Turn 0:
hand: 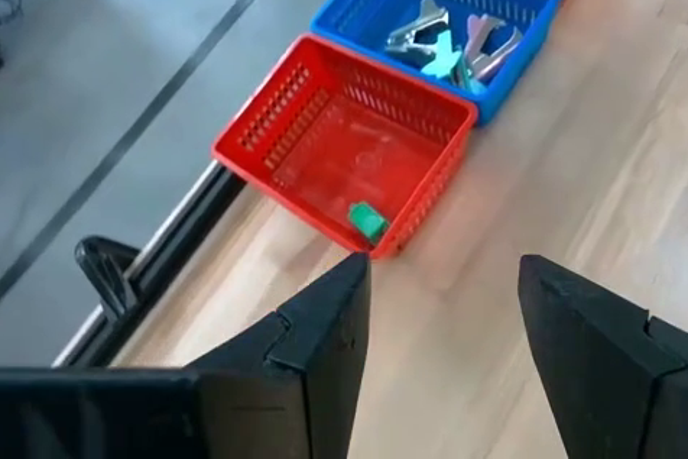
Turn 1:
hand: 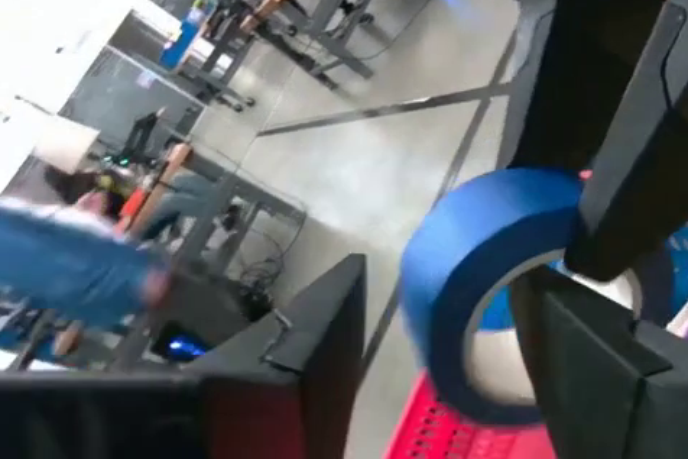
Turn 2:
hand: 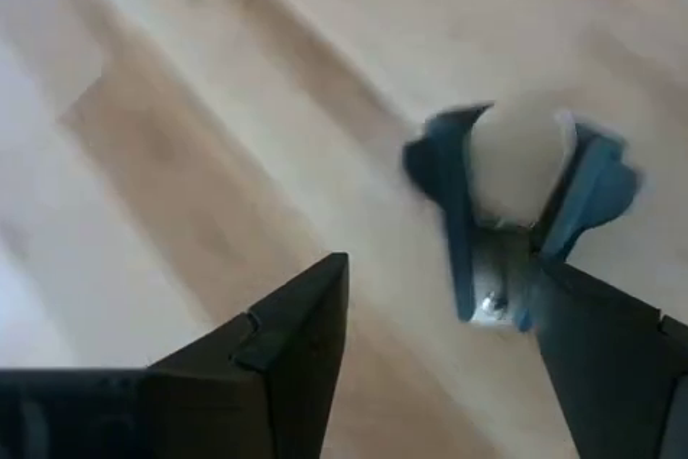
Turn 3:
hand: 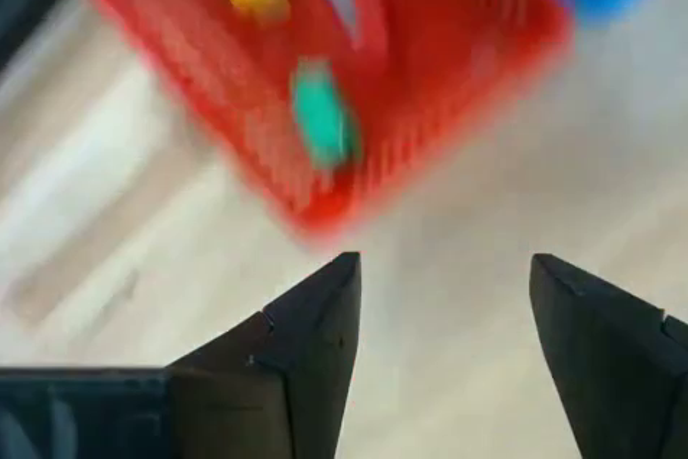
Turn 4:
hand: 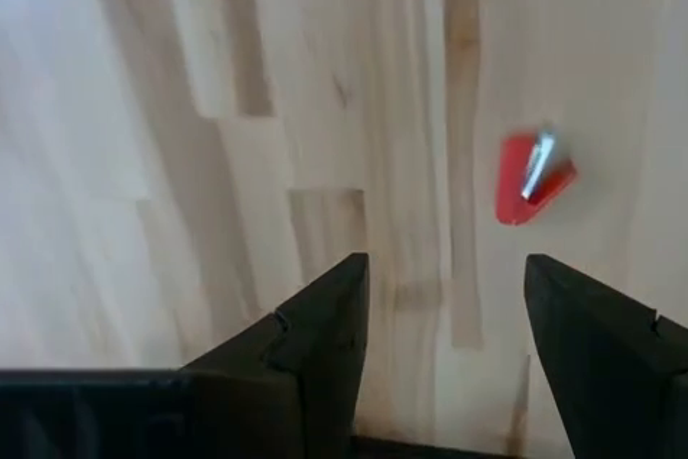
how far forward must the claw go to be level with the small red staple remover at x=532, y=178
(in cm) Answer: 12.2
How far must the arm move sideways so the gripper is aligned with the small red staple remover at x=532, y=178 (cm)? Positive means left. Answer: -5.1
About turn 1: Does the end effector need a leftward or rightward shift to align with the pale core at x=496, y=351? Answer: right
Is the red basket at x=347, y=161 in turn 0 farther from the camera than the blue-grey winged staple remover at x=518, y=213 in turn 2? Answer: yes
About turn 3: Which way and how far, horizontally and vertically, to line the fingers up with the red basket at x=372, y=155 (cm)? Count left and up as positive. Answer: [+2.5, +0.6]
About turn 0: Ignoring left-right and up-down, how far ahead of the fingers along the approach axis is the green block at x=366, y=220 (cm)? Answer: 18.8
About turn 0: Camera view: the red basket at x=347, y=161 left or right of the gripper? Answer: left
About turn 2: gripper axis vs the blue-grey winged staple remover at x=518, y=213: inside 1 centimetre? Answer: no
